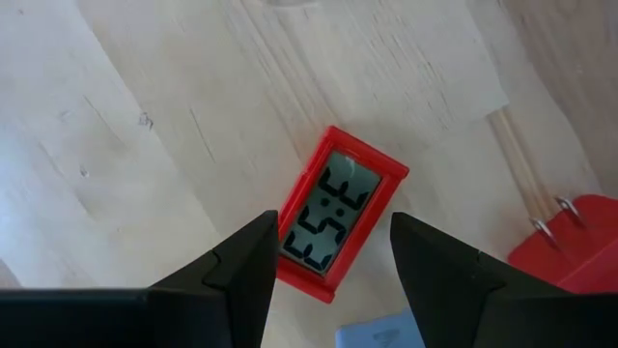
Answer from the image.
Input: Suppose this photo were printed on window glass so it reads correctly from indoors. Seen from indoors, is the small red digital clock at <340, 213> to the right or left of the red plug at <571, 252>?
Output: left
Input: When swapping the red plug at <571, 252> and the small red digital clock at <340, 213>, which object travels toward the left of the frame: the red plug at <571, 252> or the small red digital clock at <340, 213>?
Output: the red plug
